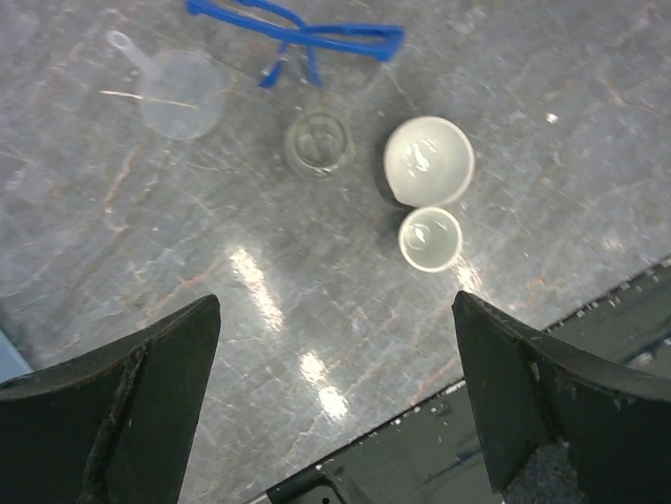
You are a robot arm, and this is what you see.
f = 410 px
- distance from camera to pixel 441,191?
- 30.4 cm from the camera.
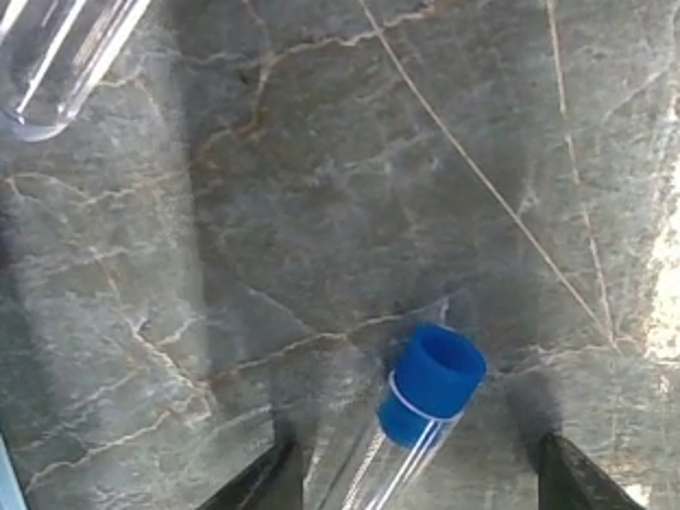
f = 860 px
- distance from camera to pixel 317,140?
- 12.3 cm from the camera.
